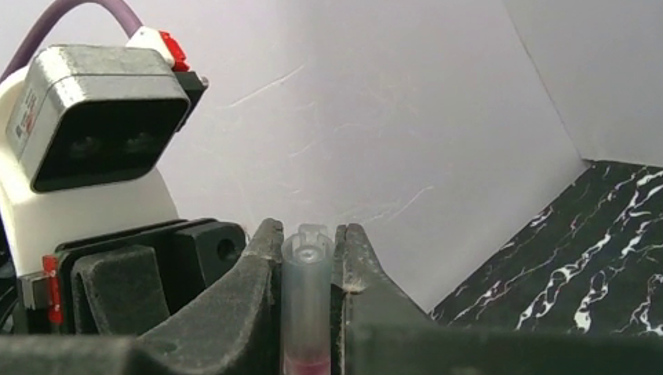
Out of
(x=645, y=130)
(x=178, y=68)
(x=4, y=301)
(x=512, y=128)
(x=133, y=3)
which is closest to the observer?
(x=178, y=68)

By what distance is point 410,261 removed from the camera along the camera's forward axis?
73.5 cm

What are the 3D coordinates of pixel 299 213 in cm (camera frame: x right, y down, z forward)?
(-3.5, 2.8, 67.7)

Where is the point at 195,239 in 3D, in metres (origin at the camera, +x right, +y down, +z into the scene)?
(-0.044, 0.016, 0.194)

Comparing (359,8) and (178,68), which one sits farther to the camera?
(359,8)

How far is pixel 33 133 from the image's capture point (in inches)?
6.66

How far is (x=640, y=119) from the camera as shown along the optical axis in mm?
677

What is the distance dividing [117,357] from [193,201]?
23.93 inches

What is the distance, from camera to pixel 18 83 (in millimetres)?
173

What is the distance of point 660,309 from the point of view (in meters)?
0.52

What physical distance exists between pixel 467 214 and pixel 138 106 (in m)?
0.63

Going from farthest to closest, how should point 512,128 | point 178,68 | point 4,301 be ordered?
point 512,128 → point 4,301 → point 178,68

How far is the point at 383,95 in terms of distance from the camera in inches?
27.53

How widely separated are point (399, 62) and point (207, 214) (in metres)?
0.28

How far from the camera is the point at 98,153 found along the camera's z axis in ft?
0.59

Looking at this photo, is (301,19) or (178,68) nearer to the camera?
(178,68)

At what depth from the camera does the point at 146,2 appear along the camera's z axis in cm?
59.3

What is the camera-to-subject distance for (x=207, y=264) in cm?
19.5

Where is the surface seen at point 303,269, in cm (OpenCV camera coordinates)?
(-0.5, 1.5, 11.4)

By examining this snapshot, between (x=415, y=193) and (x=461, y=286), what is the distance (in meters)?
0.12

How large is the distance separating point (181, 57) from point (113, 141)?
4.6 cm

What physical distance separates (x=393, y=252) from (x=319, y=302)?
61.9 centimetres
